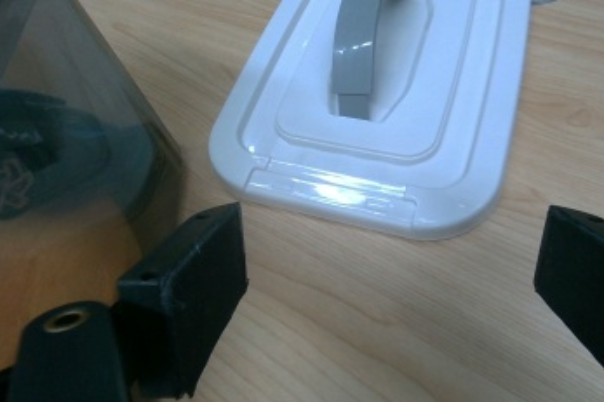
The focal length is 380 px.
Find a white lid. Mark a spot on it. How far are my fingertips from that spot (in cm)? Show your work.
Where the fingertips would meet: pixel (382, 230), depth ≈ 11.2 cm
White lid: pixel (395, 173), depth ≈ 20.3 cm
Ahead = object depth - fingertip depth = 20.3 - 11.2 = 9.1 cm
Right of the fingertips ≈ 1.4 cm
Down from the fingertips ≈ -2.5 cm
Straight-line distance = sqrt(ahead^2 + right^2 + down^2) = sqrt(9.1^2 + 1.4^2 + (-2.5)^2) = 9.5 cm
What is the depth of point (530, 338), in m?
0.166
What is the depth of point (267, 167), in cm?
21.3
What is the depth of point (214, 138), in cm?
22.4
